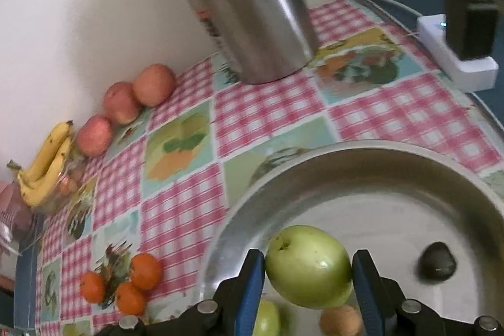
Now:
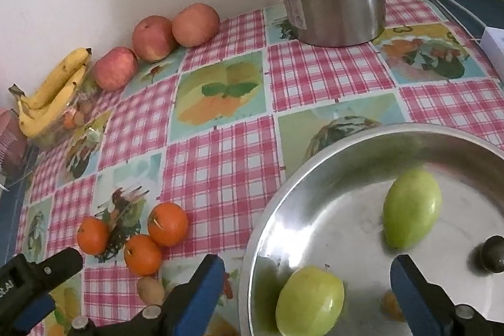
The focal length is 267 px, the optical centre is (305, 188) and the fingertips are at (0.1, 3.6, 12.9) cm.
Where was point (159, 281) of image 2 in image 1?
[146, 319]
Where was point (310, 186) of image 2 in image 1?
[242, 224]
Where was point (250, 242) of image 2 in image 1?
[197, 280]
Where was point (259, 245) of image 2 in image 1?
[203, 281]
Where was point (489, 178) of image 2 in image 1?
[423, 180]
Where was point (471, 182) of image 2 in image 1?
[404, 189]
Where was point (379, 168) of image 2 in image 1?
[309, 194]
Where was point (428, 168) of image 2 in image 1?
[357, 184]
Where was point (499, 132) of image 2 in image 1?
[439, 127]
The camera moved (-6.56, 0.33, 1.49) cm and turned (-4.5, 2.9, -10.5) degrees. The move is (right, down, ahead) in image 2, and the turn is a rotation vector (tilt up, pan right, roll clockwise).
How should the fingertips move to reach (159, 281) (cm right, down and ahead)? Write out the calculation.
In image 1: (146, 319)
Lens distortion: too large to triangulate
Estimated depth ≈ 18.7 cm
Right of the camera ≈ -12.1 cm
Down from the camera ≈ 7.7 cm
Offset = (right, down, depth) − fingertips = (-12.1, 7.7, 18.7) − (0.1, 3.6, 12.9) = (-12.2, 4.1, 5.8) cm
Between the fingers? no
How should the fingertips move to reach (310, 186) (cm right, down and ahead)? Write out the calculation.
In image 1: (242, 224)
Lens distortion: small
Without the rotation = (242, 224) rotated by (4.5, -2.9, 10.5) degrees = (224, 190)
Disparity in x = 224 − 310 = -86 px
Pixels from centre = 224 − 305 = -81 px
Depth = (focal length × move right − pixels from centre × move ahead) / disparity = (267 × (-6.56) − (-81) × 1.49) / (-86) = (-1751.52 − (-120.69)) / (-86) = -1630.83 / (-86) = 19.0 cm
Right of the camera = (x − centre x) × depth / focal length = (310 − 305) × 19.0 / 267 = 0.4 cm
Down from the camera = (y − centre y) × depth / focal length = (186 − 188) × 19.0 / 267 = -0.1 cm
Offset = (right, down, depth) − fingertips = (0.4, -0.1, 19.0) − (0.1, 3.6, 12.9) = (0.3, -3.7, 6.1) cm
Between the fingers? no
